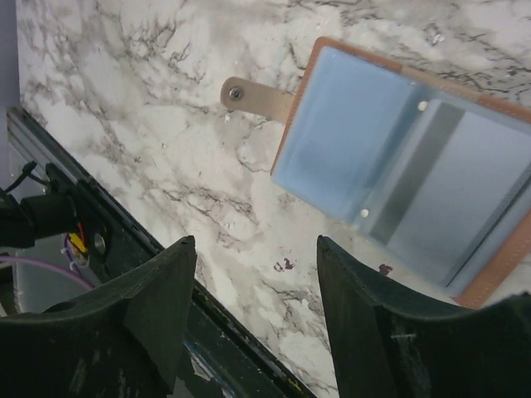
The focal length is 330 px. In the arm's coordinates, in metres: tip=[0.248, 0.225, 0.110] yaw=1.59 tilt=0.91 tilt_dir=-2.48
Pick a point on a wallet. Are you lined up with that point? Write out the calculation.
Wallet: at (416, 157)
Where the gripper would land if lowered vertically: (338, 210)
Error right in the picture ≈ 0.047 m
Error up in the picture ≈ 0.036 m
Picture right, in the arm's axes = (cos(yaw), sin(yaw)) = (cos(1.59), sin(1.59)) = (-0.019, 1.000)
Picture up, in the arm's axes = (-sin(yaw), cos(yaw)) = (-1.000, -0.019)
Move = error right × picture right + error up × picture up = 0.047 × (-0.019, 1.000) + 0.036 × (-1.000, -0.019) = (-0.037, 0.046) m
Target = tip + move = (0.248, 0.225) + (-0.037, 0.046) = (0.211, 0.271) m
Distance to move = √((-0.037)² + 0.046²) = 0.059 m
Lined up (within 0.02 m)? 0.059 ≥ 0.02, so no
